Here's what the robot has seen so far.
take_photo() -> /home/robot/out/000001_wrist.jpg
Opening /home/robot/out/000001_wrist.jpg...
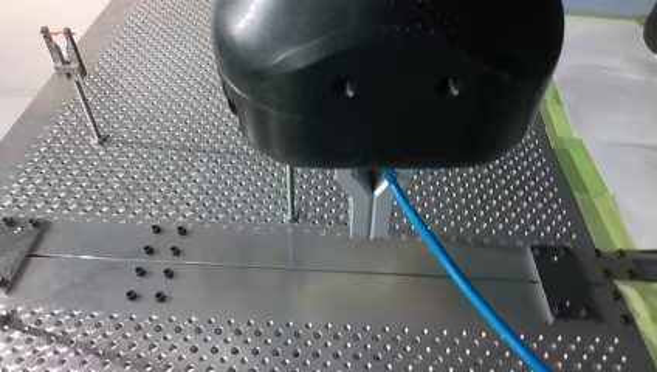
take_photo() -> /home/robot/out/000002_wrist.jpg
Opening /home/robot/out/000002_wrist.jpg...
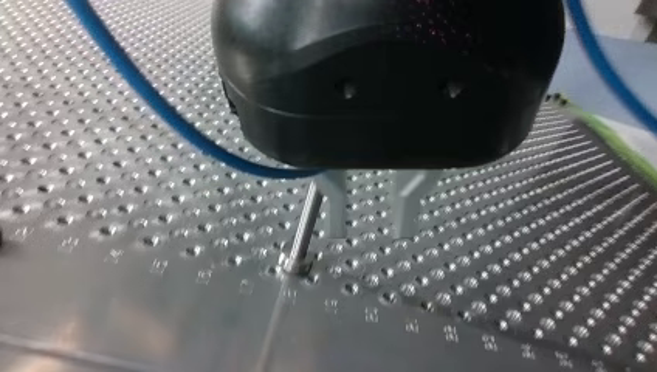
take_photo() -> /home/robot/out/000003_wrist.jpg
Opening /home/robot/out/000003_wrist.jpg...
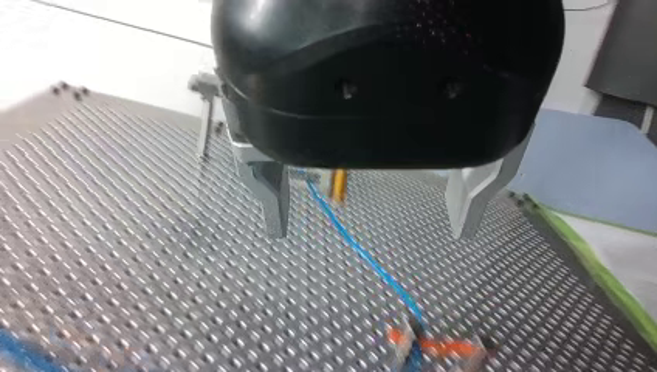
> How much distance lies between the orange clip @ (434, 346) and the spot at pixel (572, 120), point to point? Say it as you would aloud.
one hundred eight centimetres
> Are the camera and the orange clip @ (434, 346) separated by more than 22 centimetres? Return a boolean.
true
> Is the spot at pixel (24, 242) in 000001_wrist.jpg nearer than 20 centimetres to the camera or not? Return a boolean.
false
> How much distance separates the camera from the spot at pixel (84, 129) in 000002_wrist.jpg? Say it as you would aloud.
thirty centimetres
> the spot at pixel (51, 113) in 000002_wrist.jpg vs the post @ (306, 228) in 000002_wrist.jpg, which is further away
the spot at pixel (51, 113) in 000002_wrist.jpg
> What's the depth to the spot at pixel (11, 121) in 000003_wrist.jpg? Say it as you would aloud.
fifty-nine centimetres
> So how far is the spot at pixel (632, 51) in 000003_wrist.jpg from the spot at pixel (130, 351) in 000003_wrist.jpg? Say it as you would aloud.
one hundred forty-three centimetres
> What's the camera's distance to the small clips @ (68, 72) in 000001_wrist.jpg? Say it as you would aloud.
fifty-seven centimetres
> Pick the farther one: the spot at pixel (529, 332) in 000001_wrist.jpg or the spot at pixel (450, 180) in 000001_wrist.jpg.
the spot at pixel (450, 180) in 000001_wrist.jpg
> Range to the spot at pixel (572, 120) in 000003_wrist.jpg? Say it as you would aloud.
one hundred twenty-eight centimetres
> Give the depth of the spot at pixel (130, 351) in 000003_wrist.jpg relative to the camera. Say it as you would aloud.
thirty-three centimetres
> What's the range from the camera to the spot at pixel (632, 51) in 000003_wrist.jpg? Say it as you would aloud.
one hundred twenty-eight centimetres
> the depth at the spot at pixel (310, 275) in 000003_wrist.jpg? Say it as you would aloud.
forty-seven centimetres
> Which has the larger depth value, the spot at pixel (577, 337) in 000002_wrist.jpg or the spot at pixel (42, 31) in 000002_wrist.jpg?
the spot at pixel (42, 31) in 000002_wrist.jpg
